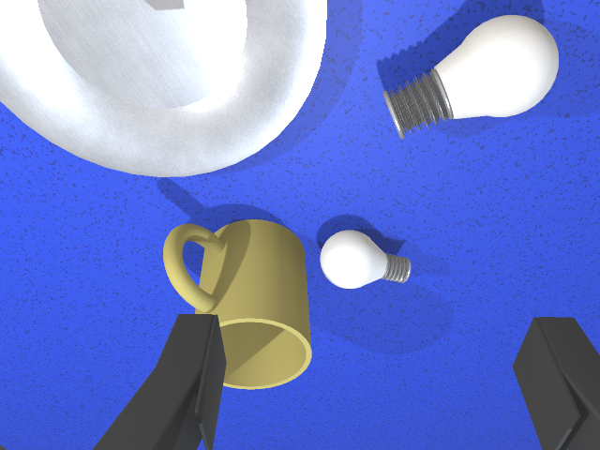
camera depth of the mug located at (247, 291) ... 10 inches
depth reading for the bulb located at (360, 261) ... 11 inches
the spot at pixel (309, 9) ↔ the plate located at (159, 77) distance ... 3 inches
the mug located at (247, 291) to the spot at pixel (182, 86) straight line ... 4 inches
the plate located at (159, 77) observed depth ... 9 inches
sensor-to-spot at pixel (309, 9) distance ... 8 inches
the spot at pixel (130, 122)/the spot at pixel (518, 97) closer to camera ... The spot at pixel (518, 97)
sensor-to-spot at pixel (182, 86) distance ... 10 inches
